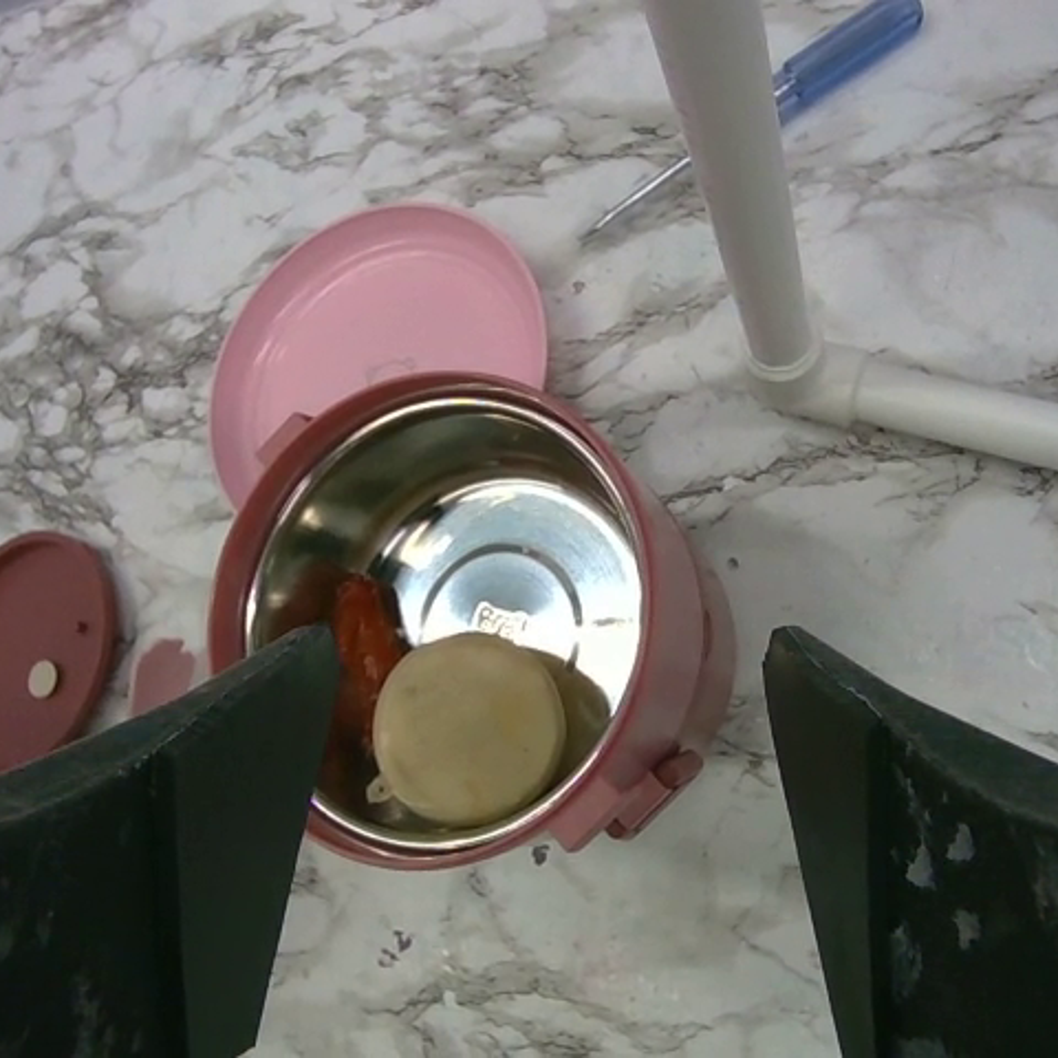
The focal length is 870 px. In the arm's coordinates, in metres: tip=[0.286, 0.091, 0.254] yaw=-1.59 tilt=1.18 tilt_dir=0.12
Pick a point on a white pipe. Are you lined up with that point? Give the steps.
White pipe: at (713, 45)
Spot straight below the gripper: (754, 729)
Error right in the picture ≈ 0.033 m, after correcting for the viewing angle (in raw pixels, the point is left of the landing spot)
Error up in the picture ≈ 0.136 m
Picture right, in the arm's axes = (cos(yaw), sin(yaw)) = (cos(-1.59), sin(-1.59)) = (-0.019, -1.000)
Picture up, in the arm's axes = (-sin(yaw), cos(yaw)) = (1.000, -0.019)
Move = error right × picture right + error up × picture up = 0.033 × (-0.019, -1.000) + 0.136 × (1.000, -0.019) = (0.135, -0.036) m
Goal = tip + move = (0.286, 0.091) + (0.135, -0.036) = (0.421, 0.055) m
Distance to move = √(0.135² + (-0.036)²) = 0.140 m
Lined up (within 0.02 m)? 0.140 ≥ 0.02, so no
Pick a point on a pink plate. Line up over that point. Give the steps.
Pink plate: at (413, 287)
Spot straight below the gripper: (754, 729)
Error right in the picture ≈ -0.166 m
Error up in the picture ≈ 0.240 m
Picture right, in the arm's axes = (cos(yaw), sin(yaw)) = (cos(-1.59), sin(-1.59)) = (-0.019, -1.000)
Picture up, in the arm's axes = (-sin(yaw), cos(yaw)) = (1.000, -0.019)
Move = error right × picture right + error up × picture up = -0.166 × (-0.019, -1.000) + 0.240 × (1.000, -0.019) = (0.243, 0.161) m
Goal = tip + move = (0.286, 0.091) + (0.243, 0.161) = (0.529, 0.252) m
Distance to move = √(0.243² + 0.161²) = 0.291 m
Lined up already (within 0.02 m)? 0.291 ≥ 0.02, so no
